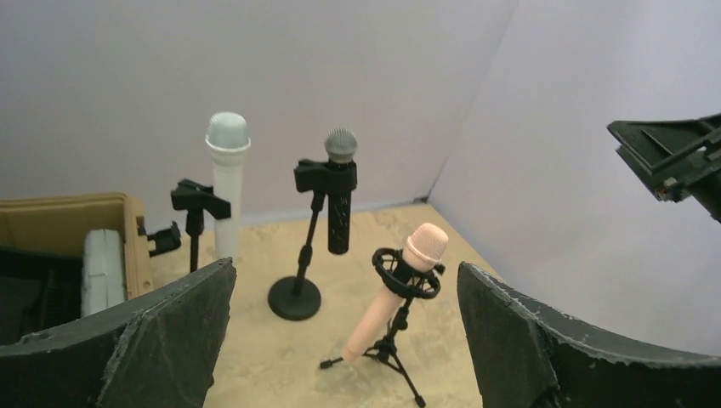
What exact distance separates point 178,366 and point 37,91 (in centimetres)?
69.5

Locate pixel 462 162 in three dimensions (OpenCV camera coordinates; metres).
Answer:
(0.298, -0.138, 1.136)

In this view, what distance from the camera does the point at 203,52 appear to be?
643 mm

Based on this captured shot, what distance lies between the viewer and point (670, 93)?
27.09 inches

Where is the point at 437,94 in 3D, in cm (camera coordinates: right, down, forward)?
(19.2, -30.3, 98.2)

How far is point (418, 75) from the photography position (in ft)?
2.977

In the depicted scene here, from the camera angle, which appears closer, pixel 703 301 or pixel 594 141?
pixel 703 301

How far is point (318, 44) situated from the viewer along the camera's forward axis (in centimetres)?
73.6

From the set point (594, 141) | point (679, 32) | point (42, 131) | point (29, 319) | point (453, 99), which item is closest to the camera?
point (29, 319)

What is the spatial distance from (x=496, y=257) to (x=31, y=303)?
102.6 centimetres

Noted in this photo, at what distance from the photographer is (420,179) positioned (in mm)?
1188

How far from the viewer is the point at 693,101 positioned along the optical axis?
66.3 cm

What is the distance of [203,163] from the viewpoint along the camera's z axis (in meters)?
0.776

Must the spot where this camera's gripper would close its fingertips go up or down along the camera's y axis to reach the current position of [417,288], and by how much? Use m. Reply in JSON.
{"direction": "down", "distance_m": 0.075}

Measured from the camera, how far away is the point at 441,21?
0.843m

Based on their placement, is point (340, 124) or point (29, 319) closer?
point (29, 319)

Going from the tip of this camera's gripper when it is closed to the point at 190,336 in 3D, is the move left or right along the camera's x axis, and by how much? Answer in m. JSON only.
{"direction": "left", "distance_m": 0.044}

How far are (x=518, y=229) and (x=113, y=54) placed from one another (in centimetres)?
96.7

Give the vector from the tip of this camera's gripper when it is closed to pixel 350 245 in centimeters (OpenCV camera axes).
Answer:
(-3.2, 7.5, 80.9)

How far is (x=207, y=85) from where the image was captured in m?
0.682

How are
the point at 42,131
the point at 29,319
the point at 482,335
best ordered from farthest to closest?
1. the point at 42,131
2. the point at 29,319
3. the point at 482,335

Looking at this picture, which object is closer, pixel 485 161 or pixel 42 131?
pixel 42 131

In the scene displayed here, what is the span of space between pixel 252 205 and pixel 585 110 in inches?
32.06

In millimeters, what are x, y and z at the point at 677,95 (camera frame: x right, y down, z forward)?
(586, -210, 680)

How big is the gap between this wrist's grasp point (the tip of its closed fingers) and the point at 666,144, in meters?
0.414

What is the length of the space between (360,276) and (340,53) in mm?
504

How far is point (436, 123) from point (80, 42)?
2.665 feet
